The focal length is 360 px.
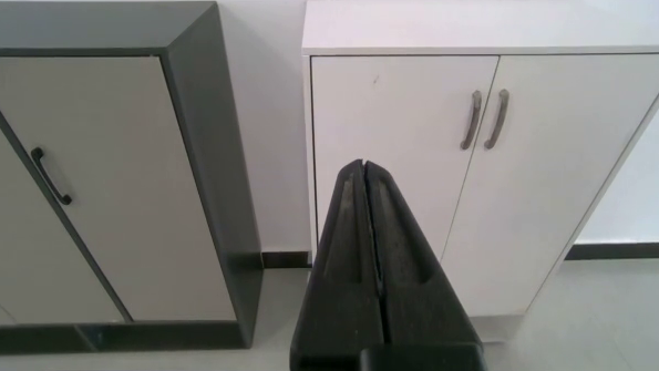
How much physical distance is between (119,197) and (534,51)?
619 millimetres

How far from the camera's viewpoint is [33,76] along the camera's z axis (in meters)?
0.442

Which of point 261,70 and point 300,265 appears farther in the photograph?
point 300,265

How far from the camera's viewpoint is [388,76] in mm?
450

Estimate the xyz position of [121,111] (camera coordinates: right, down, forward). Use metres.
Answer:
(-0.272, -0.097, 0.473)

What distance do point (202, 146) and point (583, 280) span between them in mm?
1070

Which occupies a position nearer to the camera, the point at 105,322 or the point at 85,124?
the point at 85,124

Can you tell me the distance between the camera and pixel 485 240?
0.645m

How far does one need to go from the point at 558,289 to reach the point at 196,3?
3.650 feet

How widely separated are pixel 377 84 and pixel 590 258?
1003 mm

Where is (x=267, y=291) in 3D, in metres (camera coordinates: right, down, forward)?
(-0.172, 0.297, 1.001)

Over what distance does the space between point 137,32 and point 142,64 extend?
73 millimetres

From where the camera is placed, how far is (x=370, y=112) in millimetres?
480

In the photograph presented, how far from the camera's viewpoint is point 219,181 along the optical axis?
0.638 m

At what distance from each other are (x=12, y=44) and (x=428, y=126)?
524mm

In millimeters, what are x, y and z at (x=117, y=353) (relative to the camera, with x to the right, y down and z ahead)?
(-510, 407, 865)

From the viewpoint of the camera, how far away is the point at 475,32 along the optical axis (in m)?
0.469

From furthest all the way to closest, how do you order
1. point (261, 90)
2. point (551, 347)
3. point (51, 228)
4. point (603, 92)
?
point (551, 347) → point (261, 90) → point (51, 228) → point (603, 92)

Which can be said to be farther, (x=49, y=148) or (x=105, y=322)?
(x=105, y=322)

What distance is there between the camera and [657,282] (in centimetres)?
99.4

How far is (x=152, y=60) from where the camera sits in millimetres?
433

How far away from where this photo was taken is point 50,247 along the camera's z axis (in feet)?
2.064

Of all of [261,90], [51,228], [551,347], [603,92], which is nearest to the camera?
[603,92]
